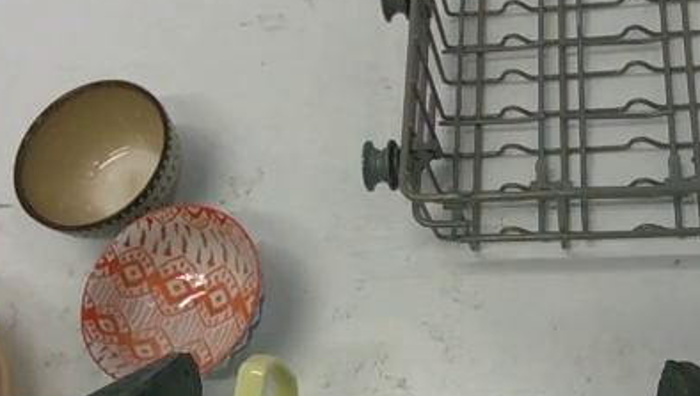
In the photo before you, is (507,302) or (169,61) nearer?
(507,302)

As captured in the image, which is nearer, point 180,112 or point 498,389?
point 498,389

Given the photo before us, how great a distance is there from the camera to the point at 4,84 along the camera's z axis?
677 mm

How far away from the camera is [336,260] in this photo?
0.519 metres

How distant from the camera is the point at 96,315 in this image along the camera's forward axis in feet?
1.629

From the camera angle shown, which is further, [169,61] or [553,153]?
[169,61]

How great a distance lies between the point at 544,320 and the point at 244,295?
0.195m

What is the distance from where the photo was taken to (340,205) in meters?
0.537

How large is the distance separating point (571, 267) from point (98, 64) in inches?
16.29

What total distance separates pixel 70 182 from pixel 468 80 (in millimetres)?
292

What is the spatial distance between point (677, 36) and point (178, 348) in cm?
39.4

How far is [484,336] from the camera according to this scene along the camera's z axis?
467 millimetres

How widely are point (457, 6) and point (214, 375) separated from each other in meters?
0.317

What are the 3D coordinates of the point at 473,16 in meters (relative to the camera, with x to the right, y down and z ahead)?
(0.092, -0.132, 0.571)

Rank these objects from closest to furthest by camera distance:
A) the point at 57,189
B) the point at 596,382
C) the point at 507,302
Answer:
the point at 596,382 → the point at 507,302 → the point at 57,189

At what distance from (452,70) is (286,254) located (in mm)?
176

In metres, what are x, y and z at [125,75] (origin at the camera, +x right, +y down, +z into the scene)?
(-0.174, -0.095, 0.644)

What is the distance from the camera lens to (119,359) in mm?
485

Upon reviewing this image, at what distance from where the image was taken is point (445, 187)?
1.700ft

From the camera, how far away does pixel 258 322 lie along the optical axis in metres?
0.464

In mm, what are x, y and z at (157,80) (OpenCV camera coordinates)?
(-147, -90, 633)

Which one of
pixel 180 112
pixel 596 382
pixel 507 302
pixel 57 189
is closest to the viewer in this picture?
pixel 596 382

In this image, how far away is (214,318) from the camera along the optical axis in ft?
1.696
